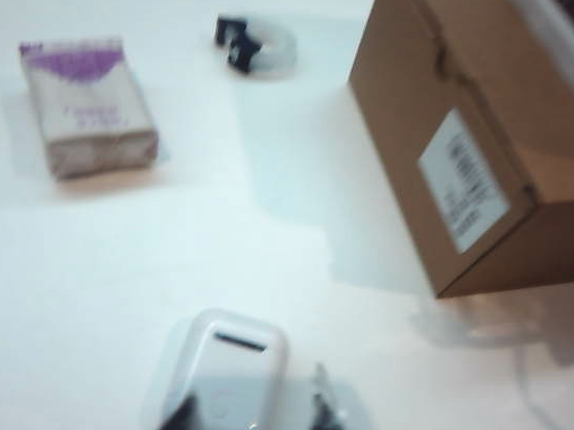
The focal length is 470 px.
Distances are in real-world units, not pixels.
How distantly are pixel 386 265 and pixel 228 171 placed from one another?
4.08 inches

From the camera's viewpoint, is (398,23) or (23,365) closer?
(23,365)

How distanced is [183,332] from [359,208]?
0.400 ft

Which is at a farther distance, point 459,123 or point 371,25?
point 371,25

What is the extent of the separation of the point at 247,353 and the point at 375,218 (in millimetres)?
118

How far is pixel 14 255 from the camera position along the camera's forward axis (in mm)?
222

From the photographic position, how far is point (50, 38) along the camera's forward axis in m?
0.303

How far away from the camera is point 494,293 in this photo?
0.857 feet

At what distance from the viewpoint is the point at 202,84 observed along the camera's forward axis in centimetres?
30.7

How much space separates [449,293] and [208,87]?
0.193m

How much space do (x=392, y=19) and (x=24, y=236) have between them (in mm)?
222

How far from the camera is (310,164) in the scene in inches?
11.30

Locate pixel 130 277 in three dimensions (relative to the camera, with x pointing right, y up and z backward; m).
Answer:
(-0.074, -0.029, -0.226)

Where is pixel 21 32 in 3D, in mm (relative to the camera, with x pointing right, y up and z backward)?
(-164, 112, -301)

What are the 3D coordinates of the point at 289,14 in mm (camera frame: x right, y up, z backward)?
(2, 154, -368)

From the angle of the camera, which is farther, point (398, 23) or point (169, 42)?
point (169, 42)

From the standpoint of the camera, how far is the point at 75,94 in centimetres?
24.3

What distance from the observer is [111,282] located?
22.3cm

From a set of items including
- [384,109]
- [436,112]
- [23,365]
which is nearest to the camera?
[23,365]

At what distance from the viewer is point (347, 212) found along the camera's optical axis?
273 millimetres

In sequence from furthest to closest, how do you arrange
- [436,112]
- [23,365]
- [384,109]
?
[384,109]
[436,112]
[23,365]

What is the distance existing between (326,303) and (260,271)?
0.037m

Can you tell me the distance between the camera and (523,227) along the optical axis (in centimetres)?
19.2
